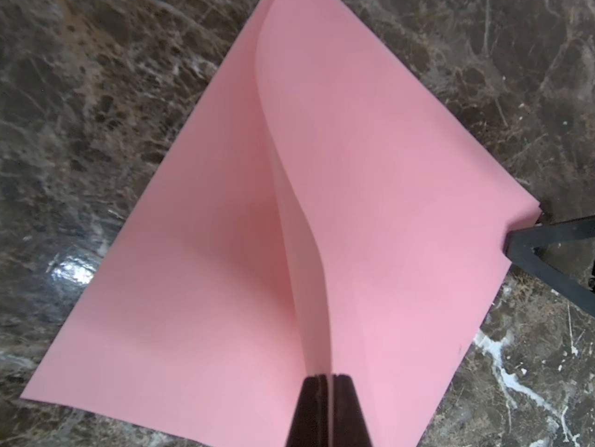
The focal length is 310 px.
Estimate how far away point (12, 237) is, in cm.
11.0
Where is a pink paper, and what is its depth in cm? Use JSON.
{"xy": [343, 280], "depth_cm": 15.7}
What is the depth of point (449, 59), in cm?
16.2
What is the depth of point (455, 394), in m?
0.196
